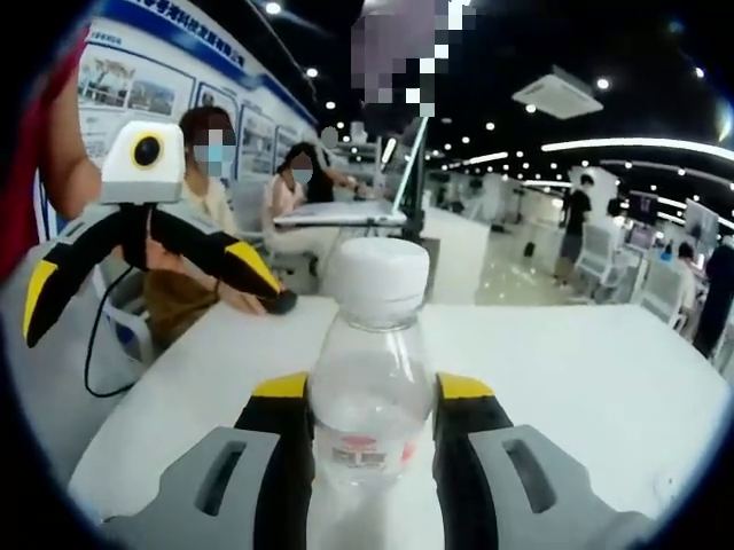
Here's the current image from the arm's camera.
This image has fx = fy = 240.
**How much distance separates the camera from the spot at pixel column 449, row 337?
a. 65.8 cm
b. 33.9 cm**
b

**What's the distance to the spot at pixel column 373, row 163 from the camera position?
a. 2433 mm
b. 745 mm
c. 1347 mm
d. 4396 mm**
d

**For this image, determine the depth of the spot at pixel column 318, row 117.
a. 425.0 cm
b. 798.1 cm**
a

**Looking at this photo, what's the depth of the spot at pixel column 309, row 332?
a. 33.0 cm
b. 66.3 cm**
a

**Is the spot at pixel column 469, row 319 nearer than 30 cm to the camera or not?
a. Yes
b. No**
b

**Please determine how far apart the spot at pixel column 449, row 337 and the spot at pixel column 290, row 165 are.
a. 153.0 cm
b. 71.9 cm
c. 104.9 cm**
a

